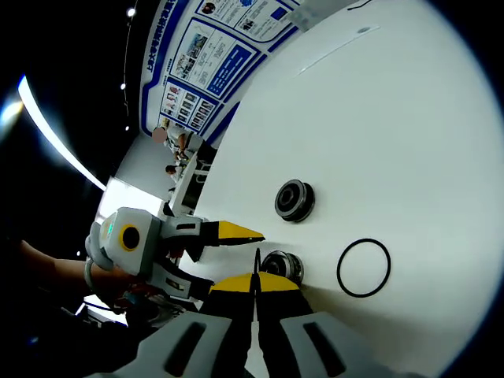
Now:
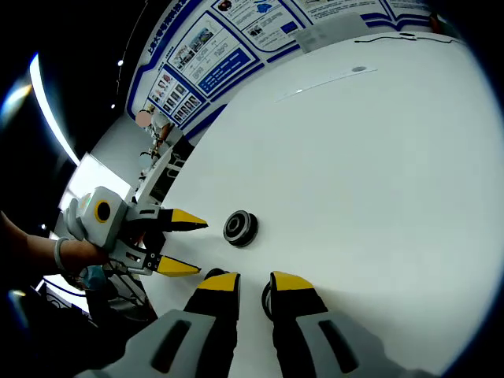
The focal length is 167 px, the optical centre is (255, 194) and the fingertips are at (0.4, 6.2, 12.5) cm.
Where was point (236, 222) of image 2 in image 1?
[289, 193]
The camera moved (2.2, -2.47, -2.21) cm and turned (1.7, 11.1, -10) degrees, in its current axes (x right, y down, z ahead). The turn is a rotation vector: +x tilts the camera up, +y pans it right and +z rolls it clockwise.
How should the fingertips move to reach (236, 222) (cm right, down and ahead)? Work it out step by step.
Same point in image 1: (289, 193)
Lens distortion: small
With the camera's turn undone = (289, 193) rotated by (-1.7, -11.1, 10) degrees = (256, 201)
Parallax in y = 201 - 222 = -21 px
Pixels from centre = 201 - 194 = 7 px
Depth = (focal length × move down - pixels from centre × move ahead) / parallax = (167 × (-2.47) - 7 × (-2.21)) / (-21) = (-412.49 - (-15.47)) / (-21) = -397.02 / (-21) = 18.9 cm
Right of the camera = (x - centre x) × depth / focal length = (236 - 255) × 18.9 / 167 = -2.2 cm
Down from the camera = (y - centre y) × depth / focal length = (222 - 194) × 18.9 / 167 = 3.2 cm
From the fingertips = (right, down, depth) - fingertips = (-2.2, 3.2, 18.9) - (0.4, 6.2, 12.5) = (-2.6, -3.0, 6.4) cm
Between the fingers? no
